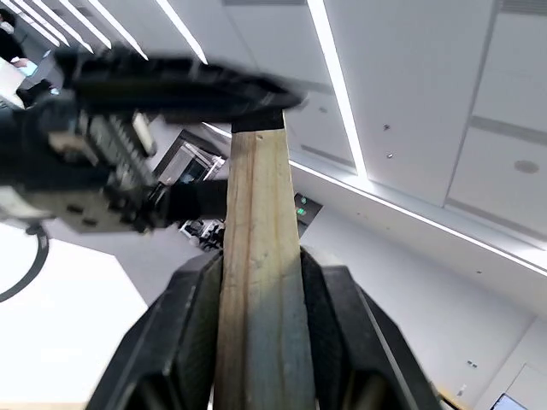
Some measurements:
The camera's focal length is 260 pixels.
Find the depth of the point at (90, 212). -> 5.7 inches
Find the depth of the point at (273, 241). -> 3.5 inches
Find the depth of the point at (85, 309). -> 21.2 inches
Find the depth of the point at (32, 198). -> 5.6 inches
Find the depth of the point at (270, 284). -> 3.2 inches
